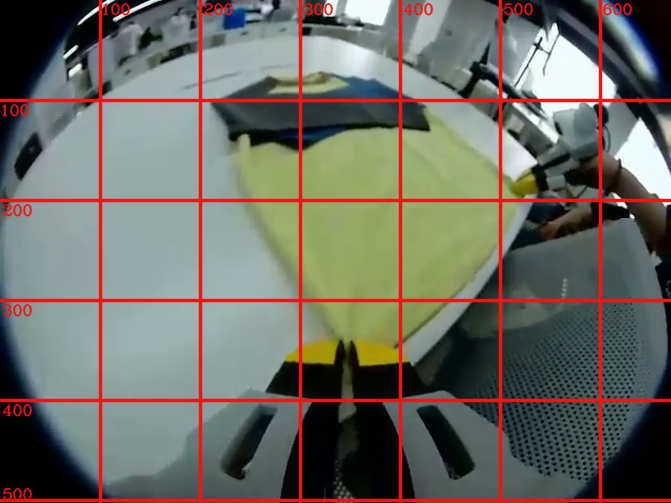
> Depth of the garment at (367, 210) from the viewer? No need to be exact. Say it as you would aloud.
eighteen centimetres
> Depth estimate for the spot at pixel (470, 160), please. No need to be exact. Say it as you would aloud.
twenty-eight centimetres
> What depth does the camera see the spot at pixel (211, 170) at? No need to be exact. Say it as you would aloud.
eighteen centimetres
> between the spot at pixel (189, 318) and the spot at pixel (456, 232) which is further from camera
the spot at pixel (456, 232)
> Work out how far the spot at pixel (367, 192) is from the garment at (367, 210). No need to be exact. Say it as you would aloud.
two centimetres
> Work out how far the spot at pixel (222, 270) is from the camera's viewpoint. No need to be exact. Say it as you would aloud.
thirteen centimetres
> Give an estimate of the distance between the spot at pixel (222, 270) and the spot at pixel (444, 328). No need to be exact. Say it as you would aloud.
sixteen centimetres
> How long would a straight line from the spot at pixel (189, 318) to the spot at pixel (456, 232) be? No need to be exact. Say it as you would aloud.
twenty-three centimetres
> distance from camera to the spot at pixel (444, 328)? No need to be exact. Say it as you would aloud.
fourteen centimetres
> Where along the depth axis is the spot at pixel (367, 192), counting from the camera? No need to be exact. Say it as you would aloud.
nineteen centimetres
